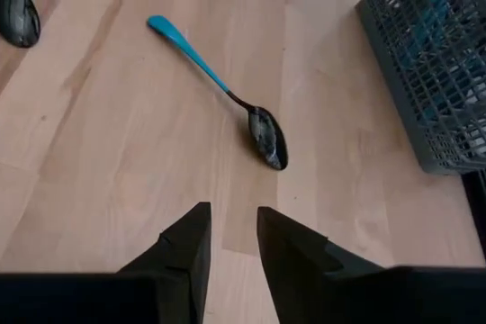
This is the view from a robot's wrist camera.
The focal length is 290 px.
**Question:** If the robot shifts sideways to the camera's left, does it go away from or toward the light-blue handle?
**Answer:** Toward.

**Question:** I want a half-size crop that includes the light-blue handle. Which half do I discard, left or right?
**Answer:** Right.

